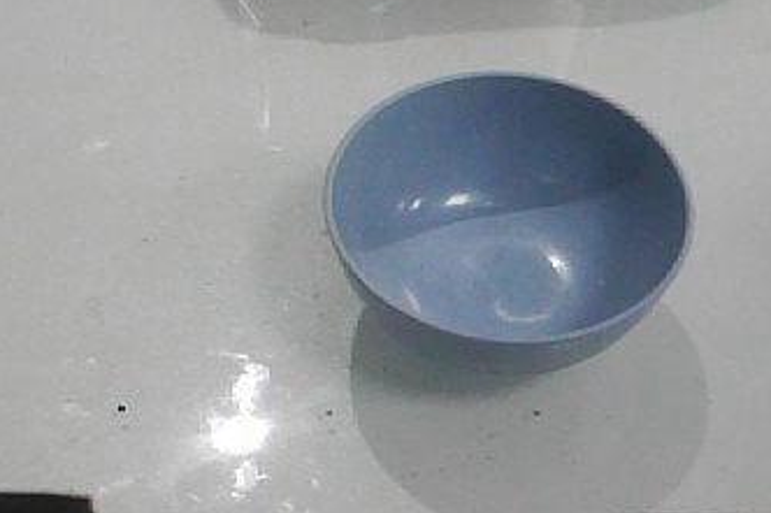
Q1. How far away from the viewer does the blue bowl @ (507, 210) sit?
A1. about 479 mm

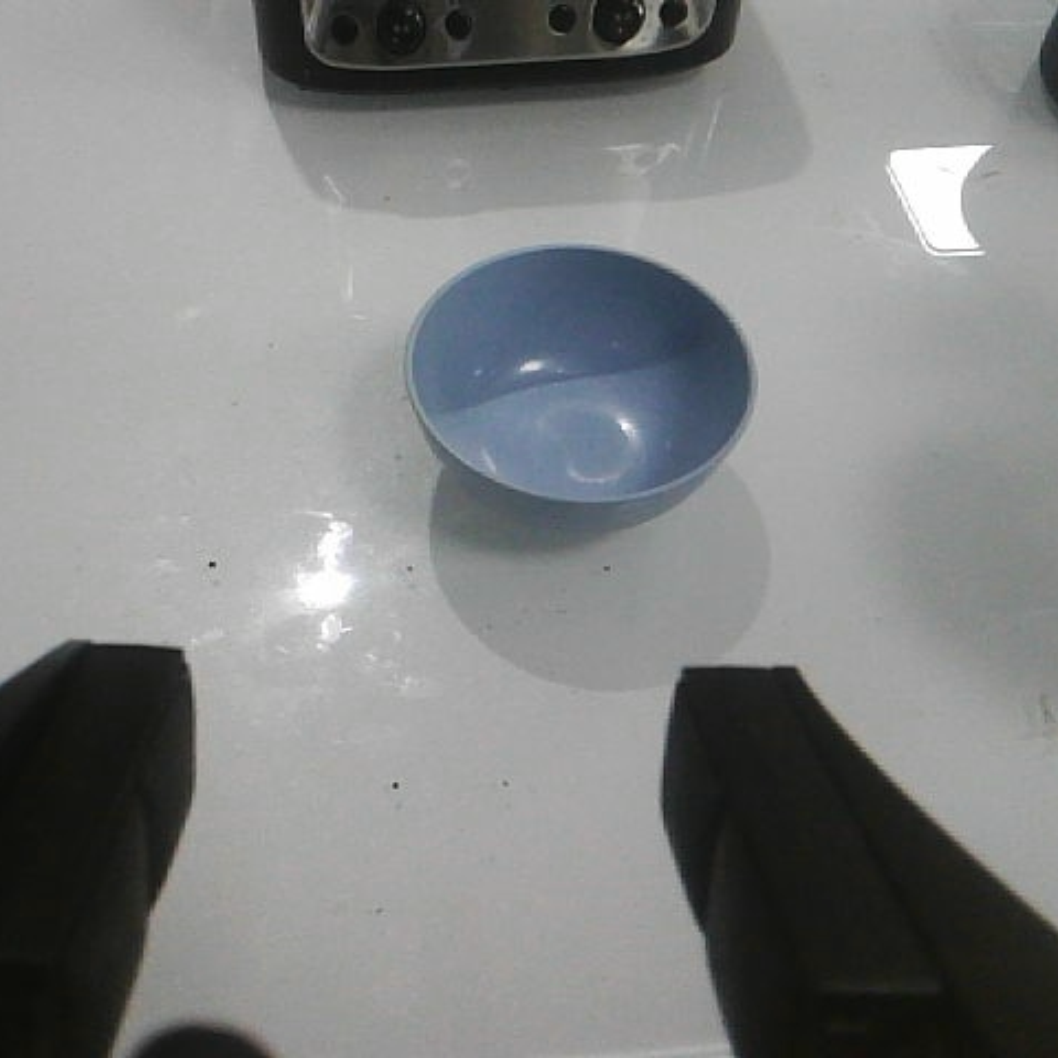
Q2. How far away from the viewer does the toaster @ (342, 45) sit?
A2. about 582 mm

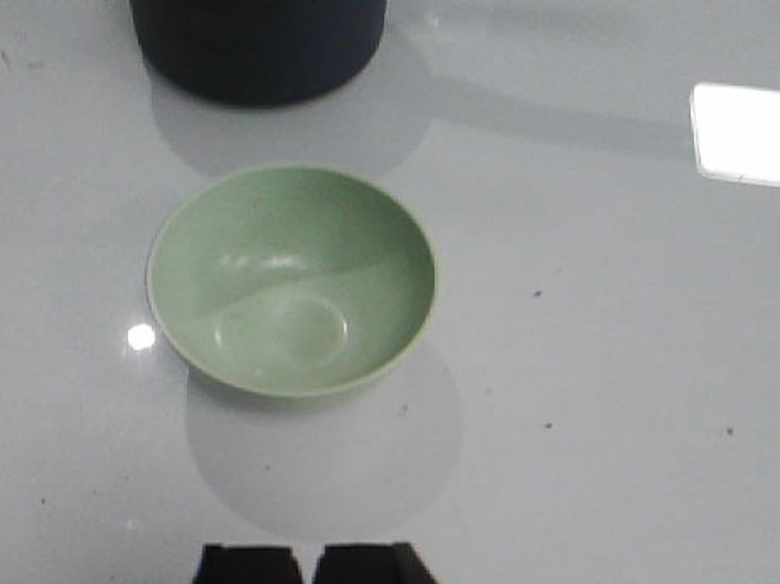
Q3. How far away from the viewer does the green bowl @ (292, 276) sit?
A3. about 453 mm

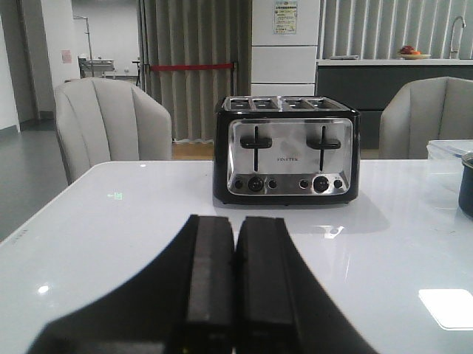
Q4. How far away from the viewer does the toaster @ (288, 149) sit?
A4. about 629 mm

